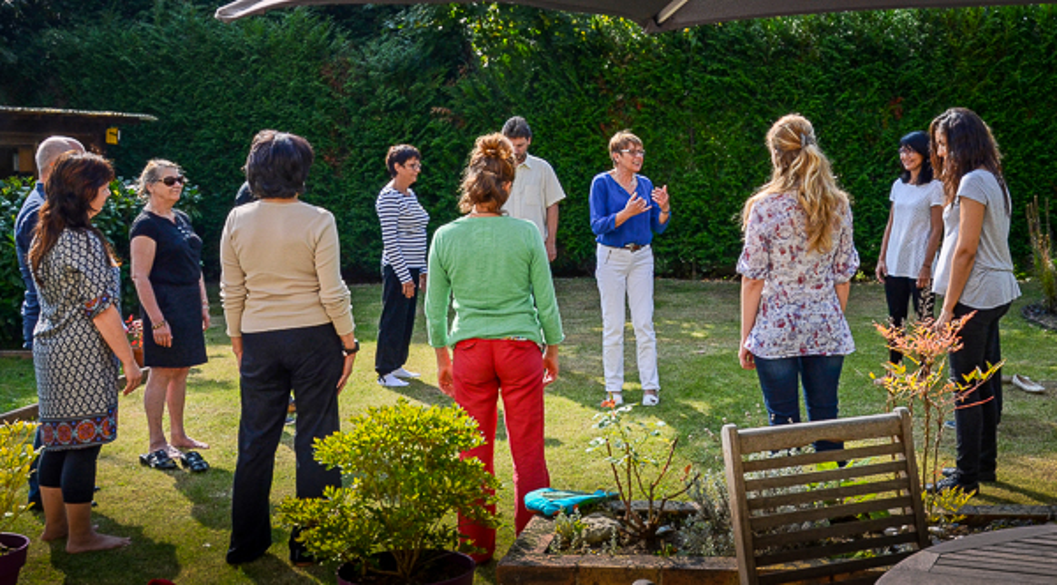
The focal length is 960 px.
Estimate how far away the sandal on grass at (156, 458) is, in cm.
561.7
